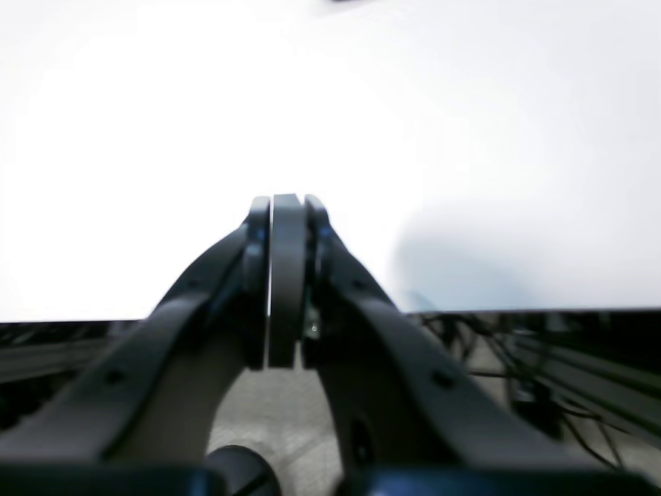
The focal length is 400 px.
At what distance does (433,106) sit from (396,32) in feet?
0.126

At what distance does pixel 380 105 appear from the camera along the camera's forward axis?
0.171 m

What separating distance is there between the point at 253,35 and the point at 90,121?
0.352ft

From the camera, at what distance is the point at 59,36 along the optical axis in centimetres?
23.3

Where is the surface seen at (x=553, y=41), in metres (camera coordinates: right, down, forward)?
(0.082, -0.077, 0.157)

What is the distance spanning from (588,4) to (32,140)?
0.289m

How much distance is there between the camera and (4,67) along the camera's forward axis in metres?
0.245

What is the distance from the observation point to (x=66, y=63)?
9.00 inches

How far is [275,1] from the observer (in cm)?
19.3

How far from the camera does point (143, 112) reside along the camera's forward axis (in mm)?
207

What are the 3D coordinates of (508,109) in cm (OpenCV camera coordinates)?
(6.6, -5.2, 15.8)

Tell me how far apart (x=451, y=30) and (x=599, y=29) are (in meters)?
0.051

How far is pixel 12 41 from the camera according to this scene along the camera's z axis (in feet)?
0.807

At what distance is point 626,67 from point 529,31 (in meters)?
0.035

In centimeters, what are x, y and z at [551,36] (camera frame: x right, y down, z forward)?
(8.1, -7.9, 15.7)

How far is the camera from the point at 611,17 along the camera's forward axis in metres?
0.153

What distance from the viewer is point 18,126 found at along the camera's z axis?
233mm

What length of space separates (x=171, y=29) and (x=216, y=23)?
0.029m
